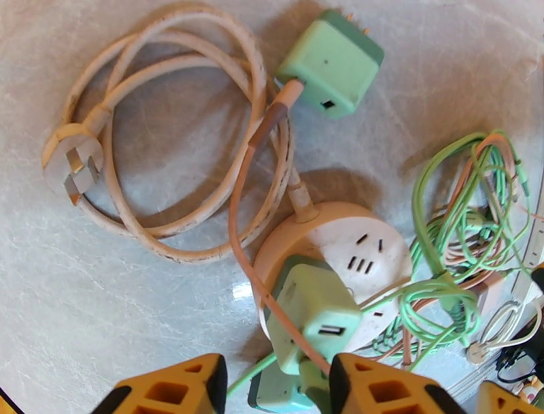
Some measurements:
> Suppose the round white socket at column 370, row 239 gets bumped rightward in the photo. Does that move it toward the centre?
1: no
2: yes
1: no
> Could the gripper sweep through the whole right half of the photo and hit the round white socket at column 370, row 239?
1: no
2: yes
2: yes
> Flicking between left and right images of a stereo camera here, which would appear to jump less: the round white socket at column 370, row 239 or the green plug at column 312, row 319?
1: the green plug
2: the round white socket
2: the round white socket
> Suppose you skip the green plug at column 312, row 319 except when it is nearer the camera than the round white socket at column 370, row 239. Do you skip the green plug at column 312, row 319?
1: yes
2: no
2: no
